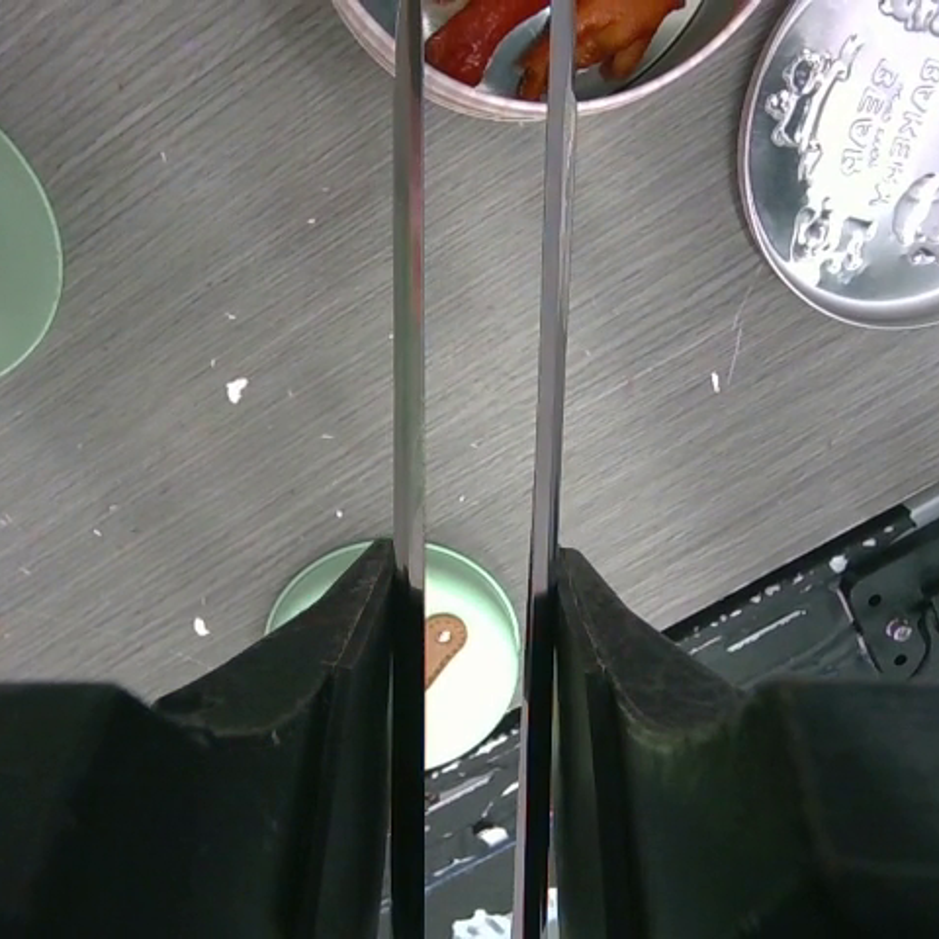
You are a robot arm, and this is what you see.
For lining up with the silver lid at pixel column 924, row 151, which lateral direction is correct for the gripper? Answer: right
In the wrist camera's frame, what's the left/right, up/down and forward/back translation from the silver lid at pixel column 924, row 151 to the food at pixel column 617, row 30? (in inches) No need to be exact. Answer: left by 5, up by 1, back by 2
